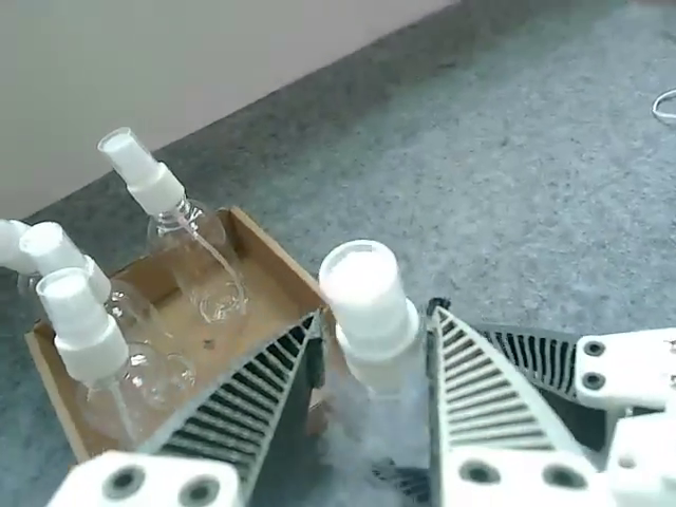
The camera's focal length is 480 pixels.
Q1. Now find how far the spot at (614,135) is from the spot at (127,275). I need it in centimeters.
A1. 39.2 centimeters

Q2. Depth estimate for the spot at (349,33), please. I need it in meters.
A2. 0.508 meters

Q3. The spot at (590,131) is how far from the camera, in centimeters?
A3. 40.4 centimeters

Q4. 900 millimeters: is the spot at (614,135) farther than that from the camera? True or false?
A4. False

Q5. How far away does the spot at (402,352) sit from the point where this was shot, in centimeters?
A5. 13.0 centimeters

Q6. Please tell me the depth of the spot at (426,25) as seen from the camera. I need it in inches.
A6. 21.4 inches

